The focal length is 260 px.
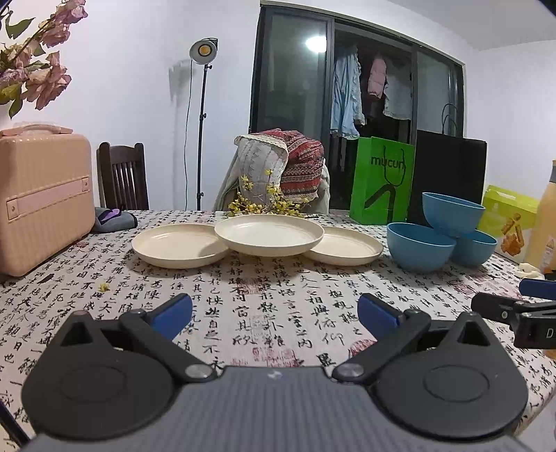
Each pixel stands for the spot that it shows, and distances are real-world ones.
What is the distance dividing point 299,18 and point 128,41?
1.723m

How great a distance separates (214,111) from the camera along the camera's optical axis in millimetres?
1819

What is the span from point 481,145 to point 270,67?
1900 millimetres

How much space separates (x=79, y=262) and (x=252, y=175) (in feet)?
3.052

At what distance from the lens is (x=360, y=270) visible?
45.6 cm

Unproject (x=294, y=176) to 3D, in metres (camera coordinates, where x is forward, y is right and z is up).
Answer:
(1.267, 0.092, 0.274)

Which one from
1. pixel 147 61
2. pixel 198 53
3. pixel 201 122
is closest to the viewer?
pixel 147 61

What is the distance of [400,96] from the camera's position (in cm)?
267.6

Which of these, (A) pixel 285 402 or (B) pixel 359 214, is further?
(B) pixel 359 214

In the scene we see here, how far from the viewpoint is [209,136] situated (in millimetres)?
1853

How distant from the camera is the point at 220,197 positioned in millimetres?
1389

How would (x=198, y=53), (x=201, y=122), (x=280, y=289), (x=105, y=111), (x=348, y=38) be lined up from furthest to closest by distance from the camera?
(x=348, y=38)
(x=201, y=122)
(x=198, y=53)
(x=105, y=111)
(x=280, y=289)

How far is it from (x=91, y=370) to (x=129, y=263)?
0.423m

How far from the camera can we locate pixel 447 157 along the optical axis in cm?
68.1

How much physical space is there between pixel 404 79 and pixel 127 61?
305.7cm

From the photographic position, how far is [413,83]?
212.0 cm

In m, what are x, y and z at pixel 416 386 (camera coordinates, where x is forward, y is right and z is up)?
(0.047, 0.034, -0.037)

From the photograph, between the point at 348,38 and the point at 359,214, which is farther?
the point at 348,38

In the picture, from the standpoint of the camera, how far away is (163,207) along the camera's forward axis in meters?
1.718

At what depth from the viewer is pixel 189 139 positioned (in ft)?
5.799

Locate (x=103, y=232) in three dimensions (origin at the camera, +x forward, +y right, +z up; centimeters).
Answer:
(54.0, -42.6, -0.1)

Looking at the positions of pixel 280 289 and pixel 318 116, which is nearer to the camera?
pixel 280 289

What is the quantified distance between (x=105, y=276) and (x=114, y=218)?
12.06 inches
